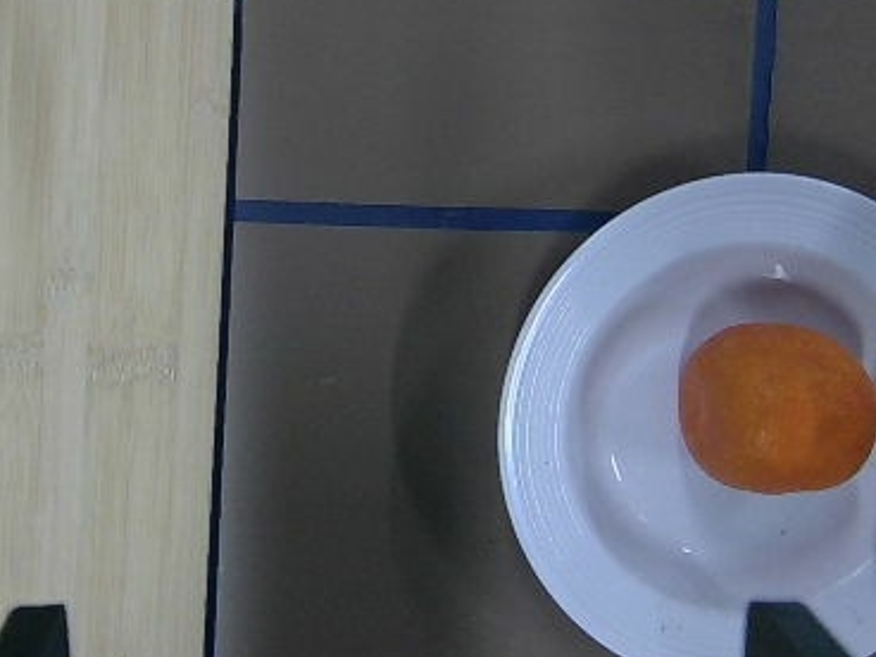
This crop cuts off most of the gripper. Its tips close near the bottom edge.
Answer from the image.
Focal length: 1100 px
What side-to-side motion aligns the claw with the orange? Answer: It comes to 17.1 centimetres to the right.
How far are you from the round plate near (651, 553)? Measure from the fingertips. Answer: Around 36.9 centimetres to the round plate.
What's the depth of the orange in this frame? Answer: Looks like 43.5 centimetres.
